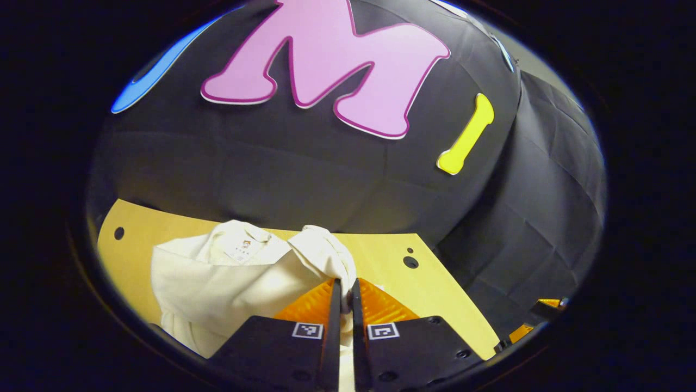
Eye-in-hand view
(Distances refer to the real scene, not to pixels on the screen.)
The direct distance between pixel 482,276 and pixel 325,204 works out to 748 mm.
Measured from the camera, pixel 349,197 is 383 mm away.
The camera sees pixel 367,308 at a depth of 84 mm.
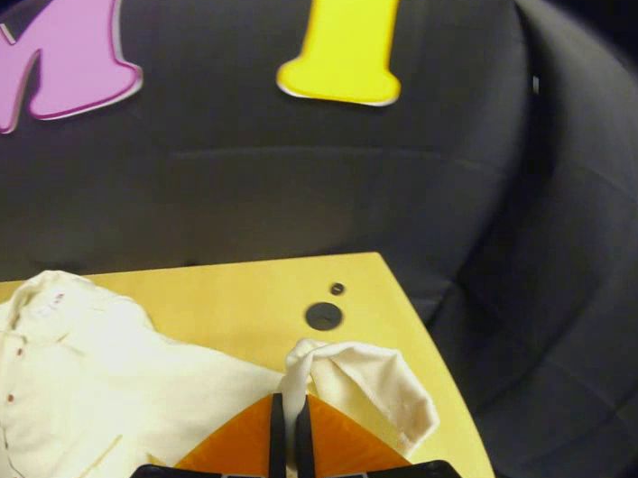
The direct distance between pixel 291,412 and pixel 41,210 works out to 458 mm.
Measured from the camera, pixel 331,472 is 60 mm away.
The camera sees pixel 296,409 at a depth of 108 mm.
